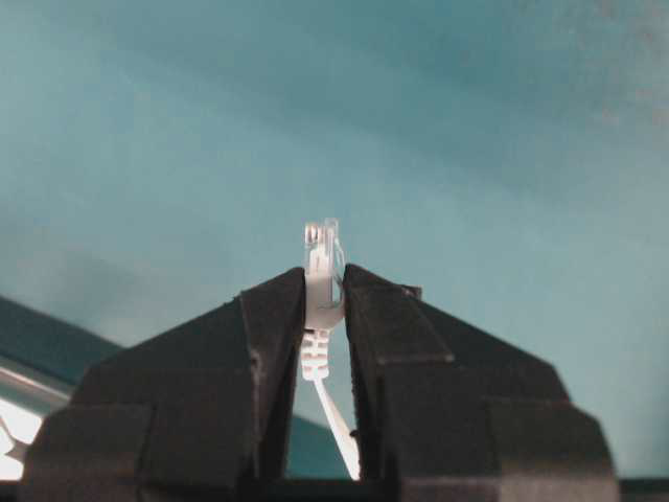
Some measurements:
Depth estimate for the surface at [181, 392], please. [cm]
About 7.9 centimeters
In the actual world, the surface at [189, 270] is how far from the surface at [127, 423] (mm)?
About 173 millimeters
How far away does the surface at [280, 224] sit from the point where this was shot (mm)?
About 236 millimeters
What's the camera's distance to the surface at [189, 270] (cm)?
About 24.2 centimeters
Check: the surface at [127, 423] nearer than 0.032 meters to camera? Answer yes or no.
No
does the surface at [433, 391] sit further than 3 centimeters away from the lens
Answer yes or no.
Yes
